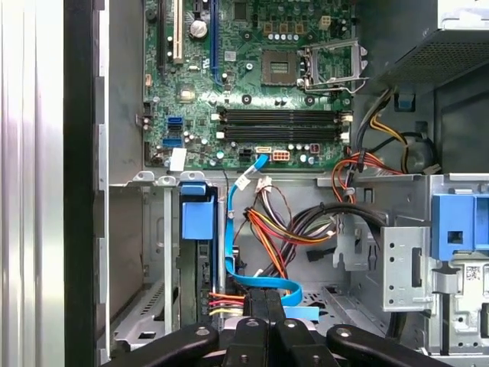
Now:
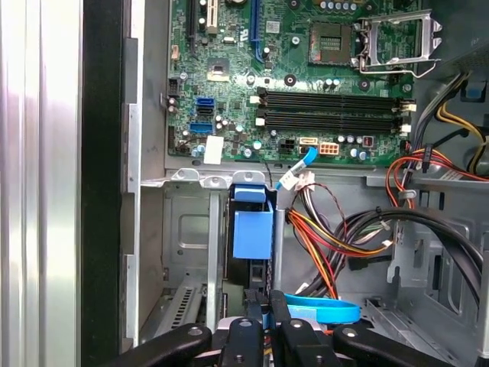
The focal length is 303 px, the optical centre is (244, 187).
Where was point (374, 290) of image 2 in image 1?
[333, 280]
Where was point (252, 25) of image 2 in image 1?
[212, 55]
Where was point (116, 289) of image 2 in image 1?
[91, 263]
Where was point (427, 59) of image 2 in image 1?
[358, 77]
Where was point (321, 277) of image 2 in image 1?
[273, 263]
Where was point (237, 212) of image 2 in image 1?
[184, 203]
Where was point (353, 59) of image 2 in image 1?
[299, 79]
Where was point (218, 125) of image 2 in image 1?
[186, 139]
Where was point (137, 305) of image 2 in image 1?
[107, 277]
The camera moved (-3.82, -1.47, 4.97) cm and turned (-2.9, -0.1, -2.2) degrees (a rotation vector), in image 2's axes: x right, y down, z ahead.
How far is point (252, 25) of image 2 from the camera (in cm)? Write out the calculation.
In image 1: (212, 55)
Lens distortion: small
Corrected for the turn = (212, 55) rotated by (2.9, 0.1, 2.2) degrees = (217, 35)
Disparity in x = 217 - 252 = -35 px
Pixels from centre = 217 - 244 = -27 px
Depth = (focal length * move right - pixels from centre * move ahead) / disparity = (303 * (-3.82) - (-27) * 4.97) / (-35) = (-1157.46 - (-134.19)) / (-35) = -1023.27 / (-35) = 29.2 cm
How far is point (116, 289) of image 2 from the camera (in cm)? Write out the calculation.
In image 1: (91, 263)
Lens distortion: small
Corrected for the turn = (91, 263) rotated by (2.9, 0.1, 2.2) degrees = (91, 241)
Disparity in y = 241 - 289 = -48 px
Pixels from centre = 241 - 187 = 54 px
Depth = (focal length * move down - pixels from centre * move ahead) / disparity = (303 * (-1.47) - 54 * 4.97) / (-48) = (-445.41 - 268.38) / (-48) = -713.79 / (-48) = 14.9 cm
